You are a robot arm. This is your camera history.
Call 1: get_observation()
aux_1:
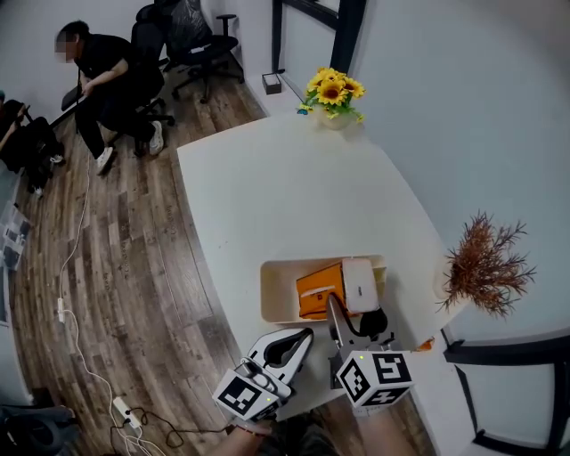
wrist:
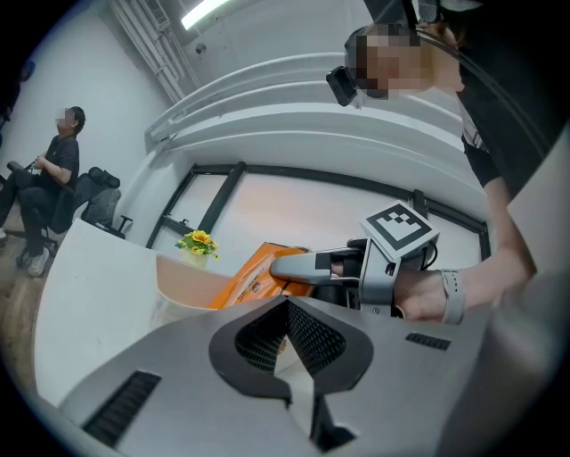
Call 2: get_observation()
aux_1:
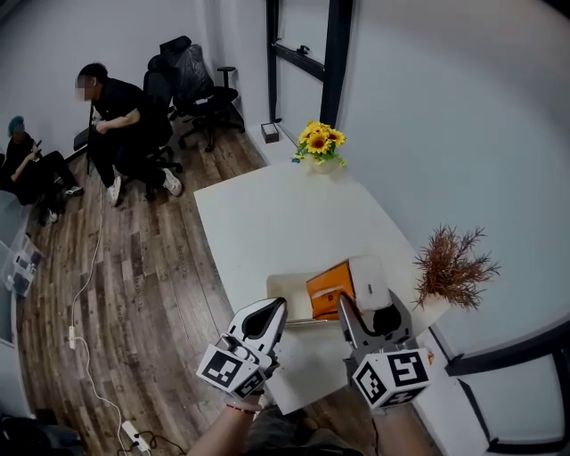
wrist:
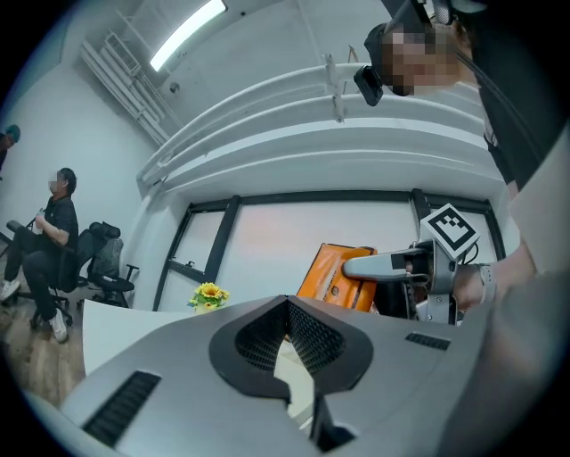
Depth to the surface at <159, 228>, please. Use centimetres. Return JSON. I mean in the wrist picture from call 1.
{"value_cm": 140.8}
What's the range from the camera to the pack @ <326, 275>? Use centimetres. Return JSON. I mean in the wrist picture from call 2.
{"value_cm": 16.6}
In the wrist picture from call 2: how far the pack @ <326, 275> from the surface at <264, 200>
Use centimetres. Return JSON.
{"value_cm": 121.5}
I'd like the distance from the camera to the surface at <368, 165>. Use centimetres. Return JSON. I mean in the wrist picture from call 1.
{"value_cm": 86.4}
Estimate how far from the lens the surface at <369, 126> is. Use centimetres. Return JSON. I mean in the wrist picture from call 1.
{"value_cm": 75.7}
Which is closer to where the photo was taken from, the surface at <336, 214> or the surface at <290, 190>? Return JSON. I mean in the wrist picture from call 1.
{"value": "surface at <336, 214>"}
